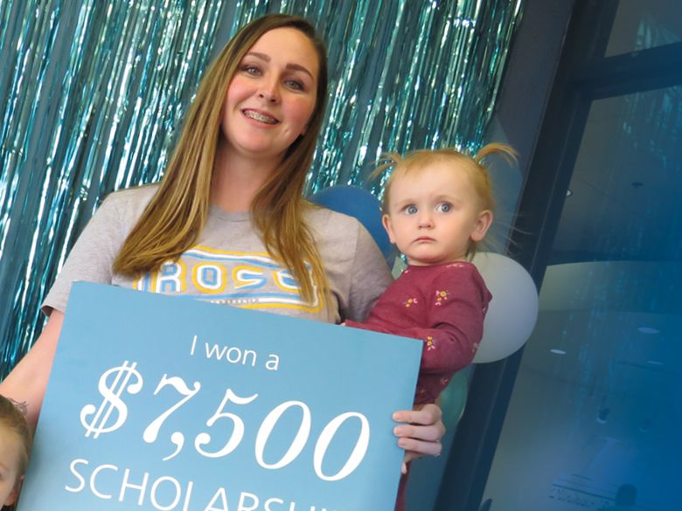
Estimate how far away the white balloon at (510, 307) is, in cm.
236.1
